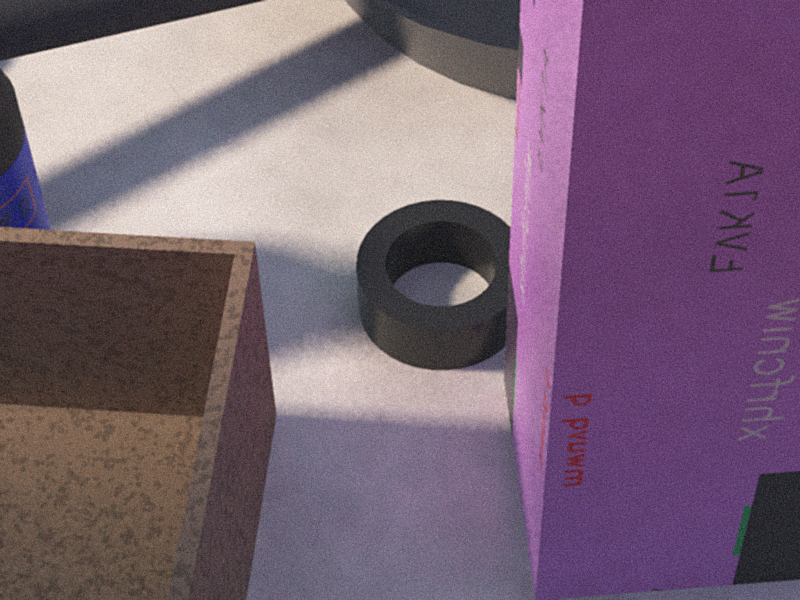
Input: How far does pixel x=685, y=4 sit from pixel x=665, y=217, in cm? Leave out the unit.
Output: 5.6
Input: Ranking pixel x=12, y=150 and pixel x=787, y=157 by distance from the camera, which comes out farther?
Output: pixel x=12, y=150
Input: Looking at this photo, what's the depth of pixel x=135, y=366, in cm? Leave out the unit.
Output: 48.9
